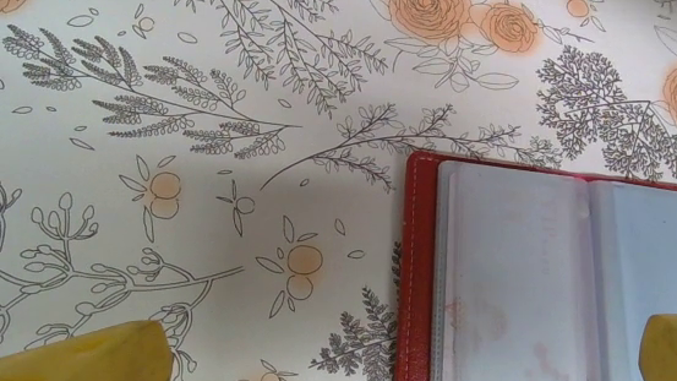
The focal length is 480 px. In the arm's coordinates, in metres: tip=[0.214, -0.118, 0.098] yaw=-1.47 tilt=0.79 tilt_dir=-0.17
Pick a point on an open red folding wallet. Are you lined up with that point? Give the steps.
Open red folding wallet: at (557, 317)
Going straight down, the gripper lands at: (342, 329)
Error right in the picture ≈ 0.083 m
Error up in the picture ≈ 0.003 m
Picture right, in the arm's axes = (cos(yaw), sin(yaw)) = (cos(-1.47), sin(-1.47)) = (0.101, -0.995)
Picture up, in the arm's axes = (-sin(yaw), cos(yaw)) = (0.995, 0.101)
Move = error right · picture right + error up · picture up = 0.083 · (0.101, -0.995) + 0.003 · (0.995, 0.101) = (0.011, -0.082) m
Goal = tip + move = (0.214, -0.118) + (0.011, -0.082) = (0.225, -0.200) m
Length of the move = √(0.011² + (-0.082)²) = 0.083 m
Lined up (within 0.02 m)? 0.083 ≥ 0.02, so no
